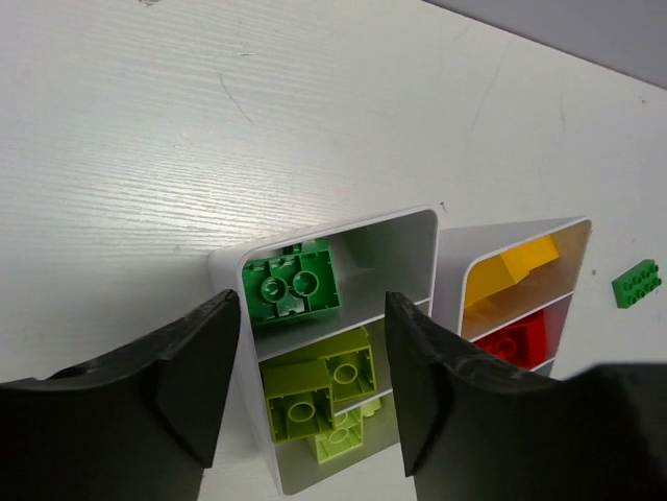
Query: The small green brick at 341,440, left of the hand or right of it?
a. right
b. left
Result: a. right
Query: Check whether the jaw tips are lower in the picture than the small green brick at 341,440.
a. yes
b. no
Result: b. no
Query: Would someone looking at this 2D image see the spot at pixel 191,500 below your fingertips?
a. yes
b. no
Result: a. yes
